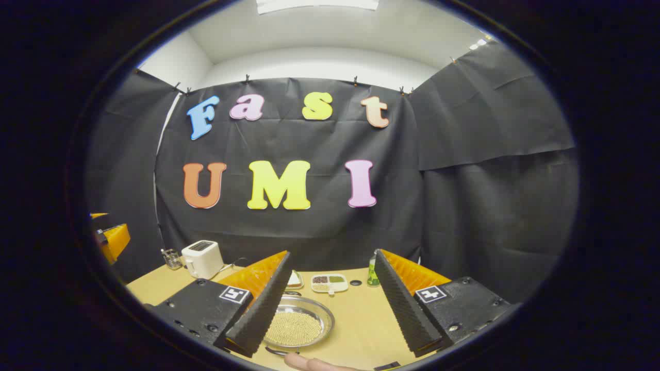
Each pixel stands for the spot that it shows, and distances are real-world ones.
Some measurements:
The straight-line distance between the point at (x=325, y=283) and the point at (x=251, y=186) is 69.5 centimetres.
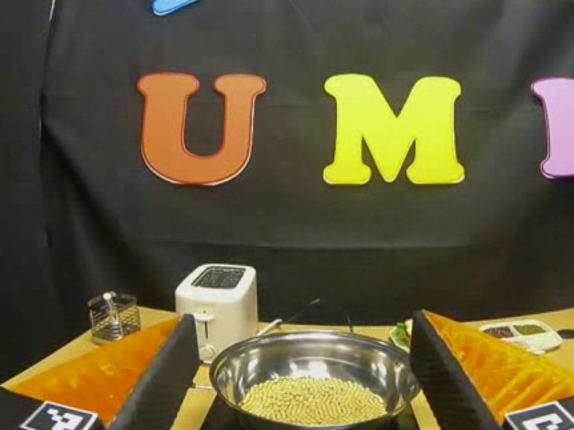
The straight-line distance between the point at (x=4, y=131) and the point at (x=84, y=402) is 96.5 centimetres.
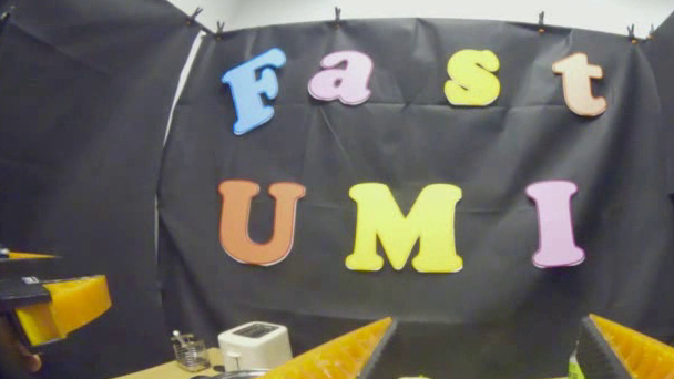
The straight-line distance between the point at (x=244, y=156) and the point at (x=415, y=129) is 62.3 centimetres.
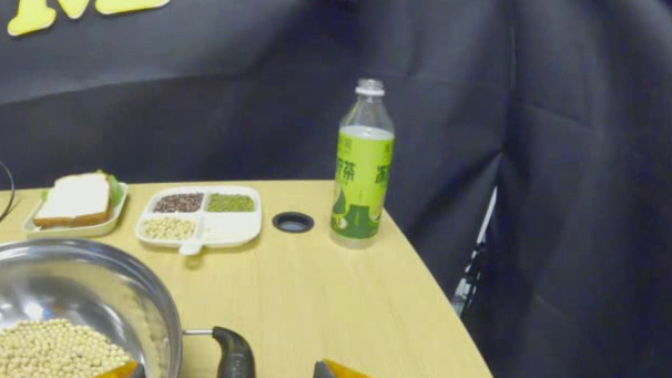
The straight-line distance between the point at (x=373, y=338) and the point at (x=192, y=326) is 16.6 centimetres.
